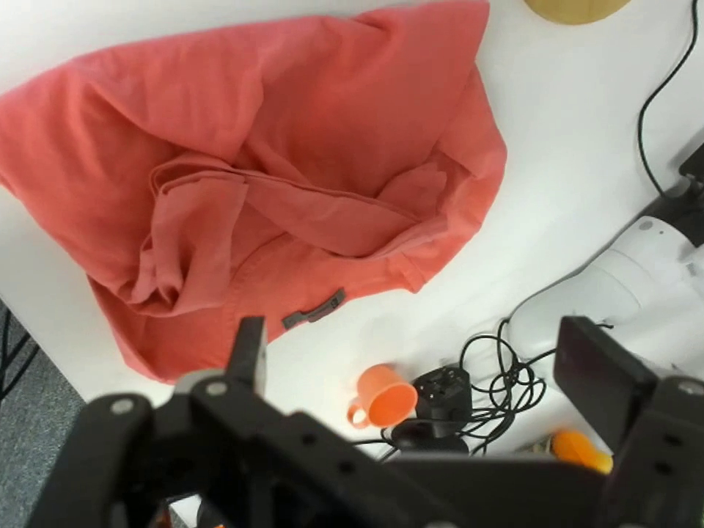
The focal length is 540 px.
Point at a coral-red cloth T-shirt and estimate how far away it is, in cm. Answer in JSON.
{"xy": [255, 166], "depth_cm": 38.2}
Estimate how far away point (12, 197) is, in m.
0.374
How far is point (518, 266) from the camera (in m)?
0.586
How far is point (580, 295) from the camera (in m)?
0.588
